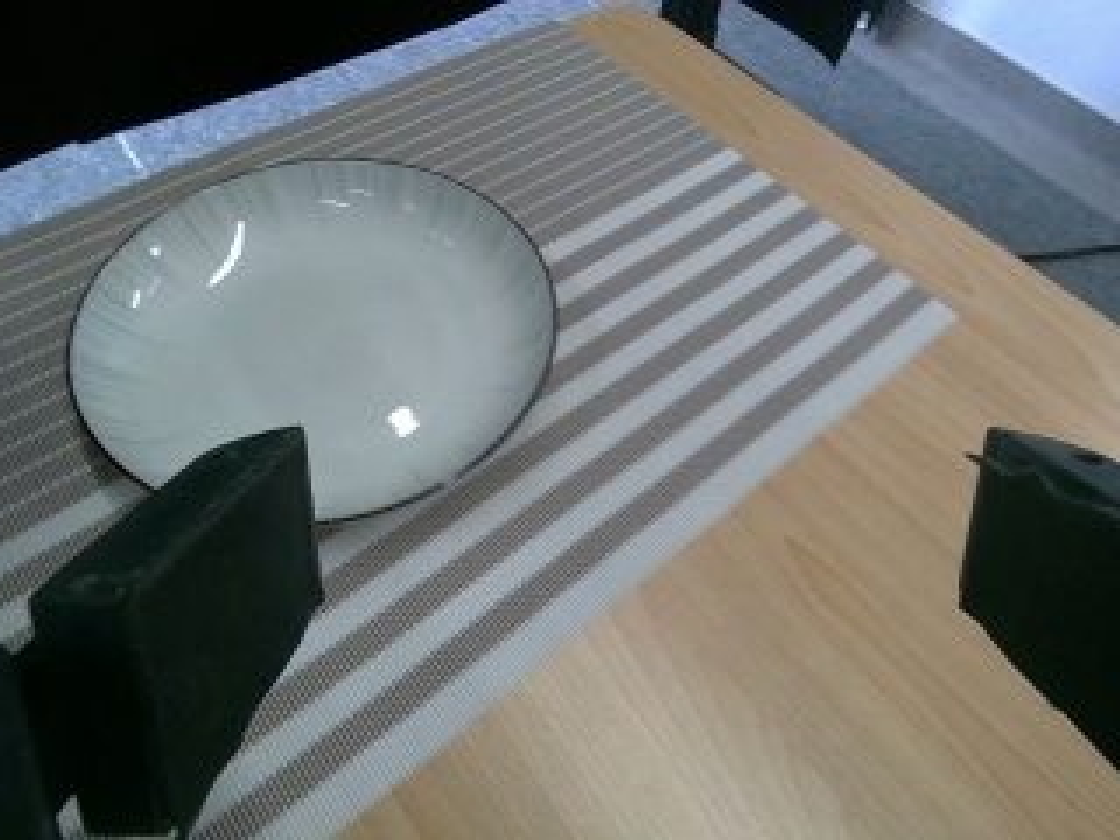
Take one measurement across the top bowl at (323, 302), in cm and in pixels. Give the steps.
Physical size ≈ 17.4 cm
Edges: (71, 341), (551, 341)
Apparent size = 551 - 71 = 480 px
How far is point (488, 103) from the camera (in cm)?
41.7
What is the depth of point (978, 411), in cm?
32.4
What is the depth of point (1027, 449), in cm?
8.4
